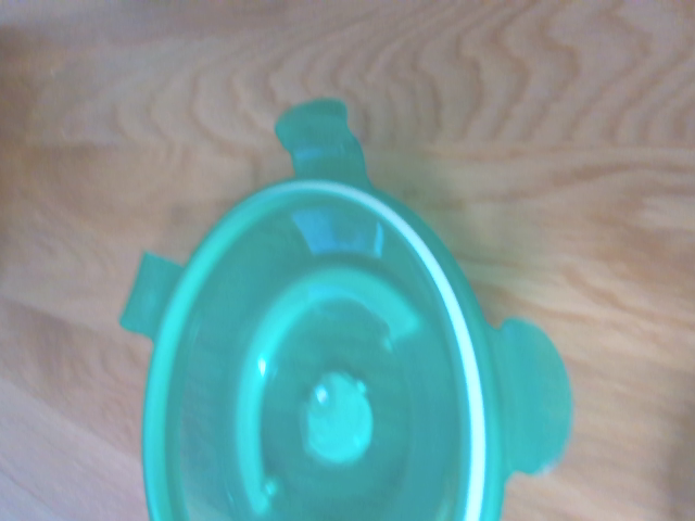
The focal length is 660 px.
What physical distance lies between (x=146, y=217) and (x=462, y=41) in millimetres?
185

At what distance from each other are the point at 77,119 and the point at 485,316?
0.937ft

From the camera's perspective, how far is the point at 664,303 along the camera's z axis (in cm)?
17.0

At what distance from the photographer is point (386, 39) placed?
24.1 centimetres

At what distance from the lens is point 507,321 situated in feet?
0.650

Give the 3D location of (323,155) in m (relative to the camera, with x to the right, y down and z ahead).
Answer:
(-0.010, -0.038, 0.255)

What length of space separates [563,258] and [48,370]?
30.9 centimetres

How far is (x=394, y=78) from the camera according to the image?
23.7 cm

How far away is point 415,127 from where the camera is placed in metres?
0.228

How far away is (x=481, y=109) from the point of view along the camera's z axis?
0.696ft

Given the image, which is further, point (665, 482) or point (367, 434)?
point (367, 434)

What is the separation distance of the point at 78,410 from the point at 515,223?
10.45 inches

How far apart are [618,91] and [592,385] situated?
8.2cm

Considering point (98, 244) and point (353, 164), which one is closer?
point (353, 164)

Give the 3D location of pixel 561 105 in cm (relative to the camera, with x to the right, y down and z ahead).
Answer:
(6.3, -4.4, 19.5)

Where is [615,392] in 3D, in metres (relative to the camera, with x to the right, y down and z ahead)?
(0.070, 0.036, 0.174)

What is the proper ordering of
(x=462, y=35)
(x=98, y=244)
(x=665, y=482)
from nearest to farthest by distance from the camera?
1. (x=665, y=482)
2. (x=462, y=35)
3. (x=98, y=244)

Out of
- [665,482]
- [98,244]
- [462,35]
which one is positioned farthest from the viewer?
[98,244]

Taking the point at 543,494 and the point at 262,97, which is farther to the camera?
the point at 262,97

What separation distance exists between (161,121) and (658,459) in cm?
26.3

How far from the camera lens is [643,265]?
0.175 metres

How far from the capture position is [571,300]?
18.6 cm

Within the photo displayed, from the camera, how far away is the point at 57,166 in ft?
1.295
